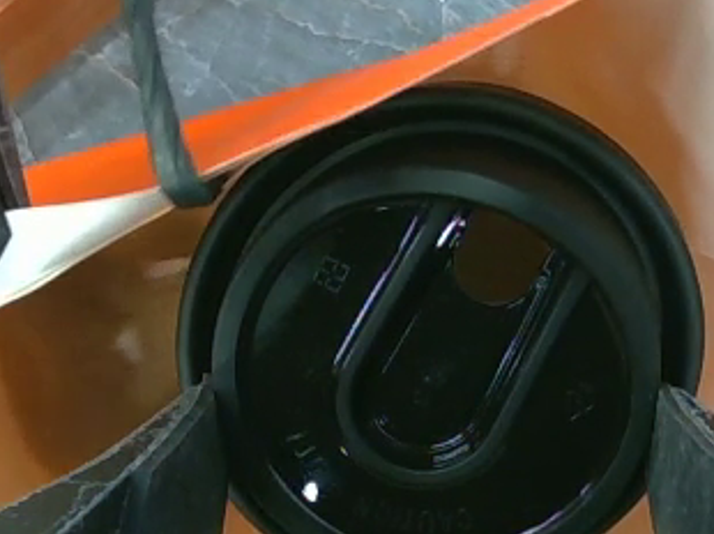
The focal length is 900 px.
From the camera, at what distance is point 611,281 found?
0.131 m

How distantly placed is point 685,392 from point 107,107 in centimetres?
34.3

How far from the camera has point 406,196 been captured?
131mm

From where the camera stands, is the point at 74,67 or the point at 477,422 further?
the point at 74,67

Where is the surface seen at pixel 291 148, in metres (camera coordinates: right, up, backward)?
(-0.010, 0.018, -0.138)

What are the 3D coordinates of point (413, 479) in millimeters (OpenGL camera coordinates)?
(9, -35, -147)

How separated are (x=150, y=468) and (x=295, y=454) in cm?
4.2

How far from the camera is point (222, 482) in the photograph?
136 millimetres

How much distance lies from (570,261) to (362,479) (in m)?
0.050

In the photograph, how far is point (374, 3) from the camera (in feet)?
1.412

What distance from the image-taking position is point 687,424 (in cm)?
11.8

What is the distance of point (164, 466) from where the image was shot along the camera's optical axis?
11.2 cm

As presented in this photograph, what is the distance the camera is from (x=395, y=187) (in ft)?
0.426

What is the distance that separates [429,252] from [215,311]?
3.7 centimetres

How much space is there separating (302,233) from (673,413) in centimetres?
6.0

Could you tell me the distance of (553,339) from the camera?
14.0 centimetres

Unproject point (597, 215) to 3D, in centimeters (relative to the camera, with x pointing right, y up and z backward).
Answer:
(3.6, 0.8, -13.3)

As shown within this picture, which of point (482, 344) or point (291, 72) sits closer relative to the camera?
point (482, 344)

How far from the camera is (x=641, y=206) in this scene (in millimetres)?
137

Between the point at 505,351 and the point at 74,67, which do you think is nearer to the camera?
the point at 505,351

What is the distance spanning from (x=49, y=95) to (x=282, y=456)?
1.087ft
